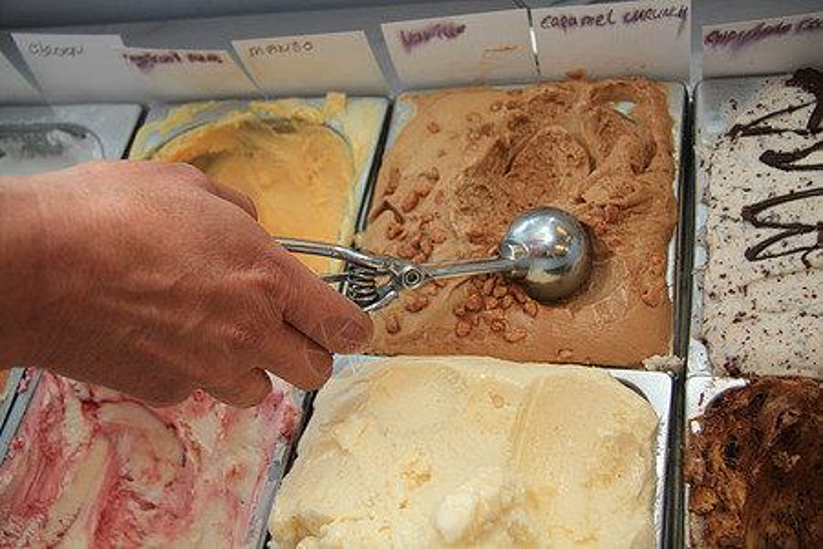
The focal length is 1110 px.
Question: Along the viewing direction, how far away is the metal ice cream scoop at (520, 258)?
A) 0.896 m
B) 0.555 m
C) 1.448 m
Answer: B

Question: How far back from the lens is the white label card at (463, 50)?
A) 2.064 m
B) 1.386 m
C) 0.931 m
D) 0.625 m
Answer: D

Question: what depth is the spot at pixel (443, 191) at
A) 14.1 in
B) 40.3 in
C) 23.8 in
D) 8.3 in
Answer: C

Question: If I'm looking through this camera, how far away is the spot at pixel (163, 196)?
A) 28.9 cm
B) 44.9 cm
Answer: B

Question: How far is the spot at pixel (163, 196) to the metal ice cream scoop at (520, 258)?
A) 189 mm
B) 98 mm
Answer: A

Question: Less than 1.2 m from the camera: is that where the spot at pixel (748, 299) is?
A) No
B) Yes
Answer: B

